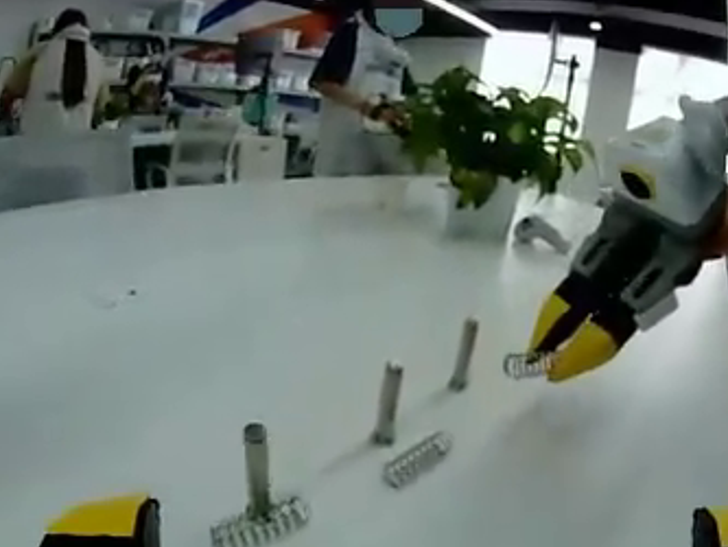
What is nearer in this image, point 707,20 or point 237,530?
point 237,530

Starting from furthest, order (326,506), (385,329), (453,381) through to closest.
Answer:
(385,329), (453,381), (326,506)

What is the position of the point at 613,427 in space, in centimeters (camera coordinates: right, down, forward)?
(19.2, 12.1, 30.9)

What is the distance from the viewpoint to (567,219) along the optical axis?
121.2 cm

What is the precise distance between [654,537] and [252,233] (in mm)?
686

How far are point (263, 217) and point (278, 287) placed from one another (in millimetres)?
370

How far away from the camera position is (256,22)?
15.532ft

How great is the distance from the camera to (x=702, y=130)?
0.20 meters

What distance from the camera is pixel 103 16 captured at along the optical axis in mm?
3786

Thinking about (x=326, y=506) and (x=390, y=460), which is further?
(x=390, y=460)

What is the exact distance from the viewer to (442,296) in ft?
1.81

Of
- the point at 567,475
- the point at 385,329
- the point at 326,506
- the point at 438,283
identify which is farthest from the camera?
the point at 438,283

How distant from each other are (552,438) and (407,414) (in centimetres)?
10.7

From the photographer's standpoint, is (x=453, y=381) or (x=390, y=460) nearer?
(x=390, y=460)

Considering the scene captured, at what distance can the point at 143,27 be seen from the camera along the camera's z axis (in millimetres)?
4103

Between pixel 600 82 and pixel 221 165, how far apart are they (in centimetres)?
402.4

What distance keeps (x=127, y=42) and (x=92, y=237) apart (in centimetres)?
470.4

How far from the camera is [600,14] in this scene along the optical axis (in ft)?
13.26

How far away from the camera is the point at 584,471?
26.1 cm

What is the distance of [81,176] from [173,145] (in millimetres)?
1991

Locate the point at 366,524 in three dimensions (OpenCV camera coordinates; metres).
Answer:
(-0.003, 0.132, 0.219)

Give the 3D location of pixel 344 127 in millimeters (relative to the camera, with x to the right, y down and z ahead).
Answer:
(-80, -515, 1589)

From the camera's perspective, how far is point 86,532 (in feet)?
0.24
